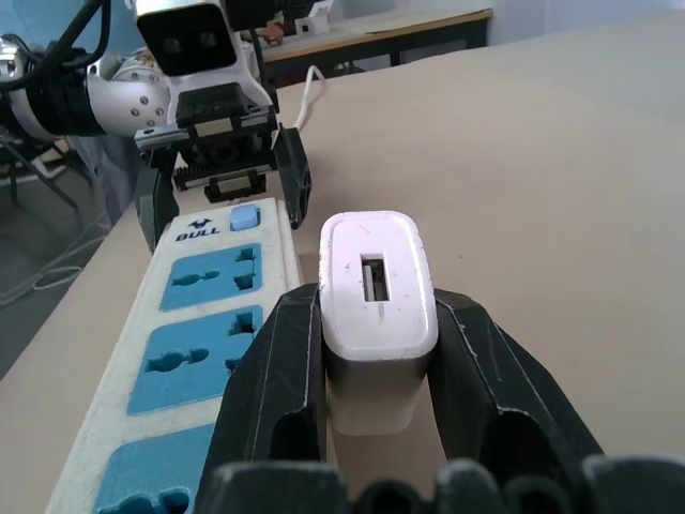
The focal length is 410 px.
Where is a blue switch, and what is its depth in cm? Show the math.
Pixel: (246, 214)
Endpoints: (230, 219), (258, 216)
Size in pixels = √((258 − 230)² + (219 − 216)²) = 28 px
Real size ≈ 1.1 cm
Distance = focal length × real size / size in pixels = 410 × 1.1 / 28 = 16.1 cm
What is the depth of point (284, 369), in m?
0.065
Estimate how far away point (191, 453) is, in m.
0.082
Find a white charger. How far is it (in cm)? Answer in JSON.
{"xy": [379, 318], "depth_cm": 8.0}
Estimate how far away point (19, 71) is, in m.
0.267
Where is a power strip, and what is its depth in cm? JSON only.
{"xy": [219, 272], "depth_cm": 13.8}
